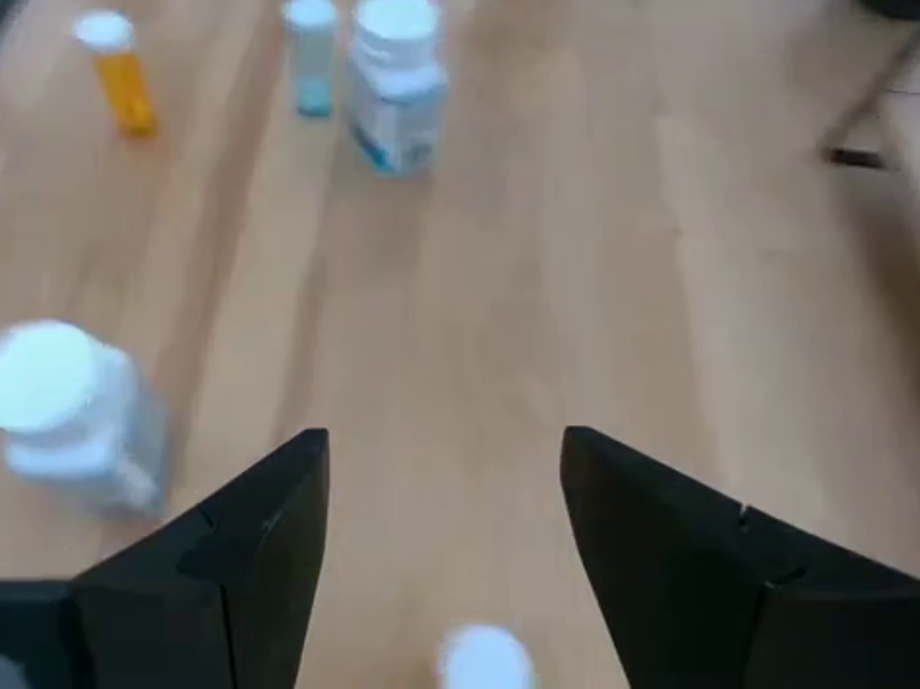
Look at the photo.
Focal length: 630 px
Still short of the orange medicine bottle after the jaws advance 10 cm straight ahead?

yes

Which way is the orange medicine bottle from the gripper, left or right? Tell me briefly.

Left, I think.

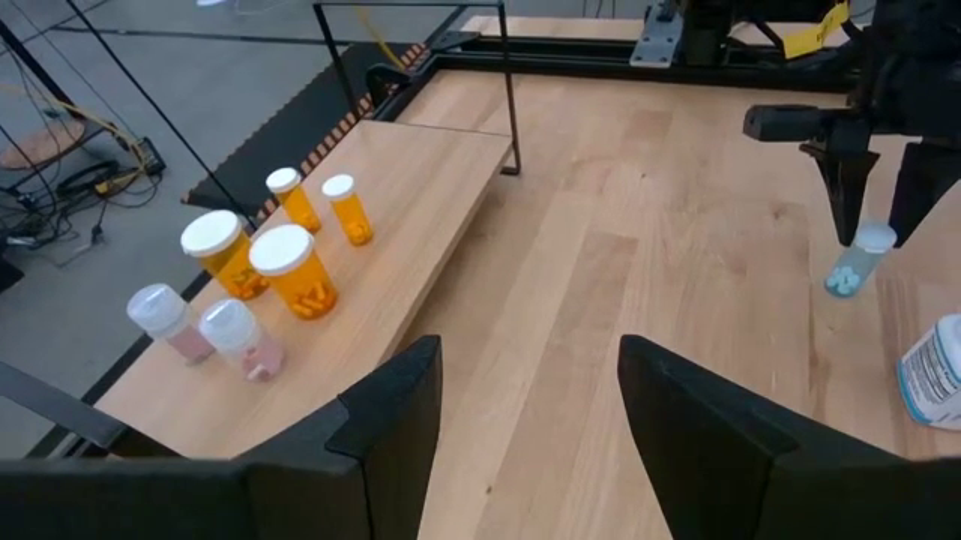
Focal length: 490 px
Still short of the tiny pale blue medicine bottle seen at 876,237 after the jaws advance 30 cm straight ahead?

no

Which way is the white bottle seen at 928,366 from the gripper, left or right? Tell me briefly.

Right, I think.

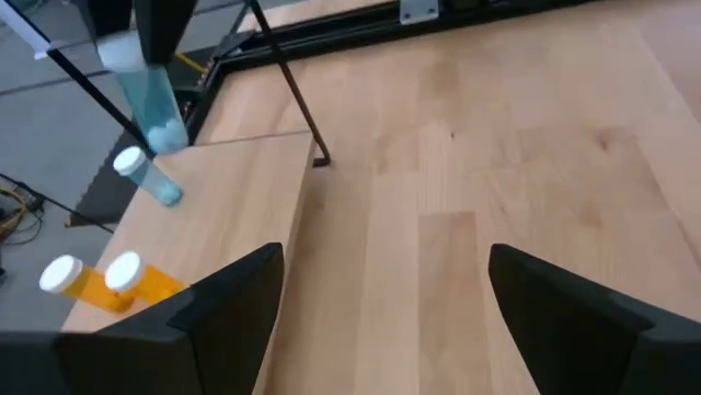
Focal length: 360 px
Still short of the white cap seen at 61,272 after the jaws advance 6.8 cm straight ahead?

yes

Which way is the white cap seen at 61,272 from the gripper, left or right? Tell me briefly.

Left, I think.

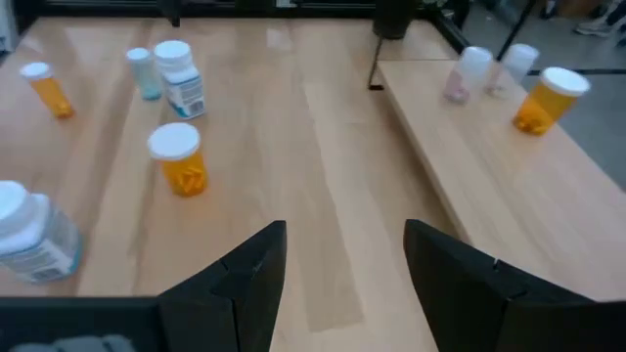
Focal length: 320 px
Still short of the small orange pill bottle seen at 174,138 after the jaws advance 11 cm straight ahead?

yes

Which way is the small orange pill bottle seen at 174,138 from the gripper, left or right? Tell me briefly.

Left, I think.

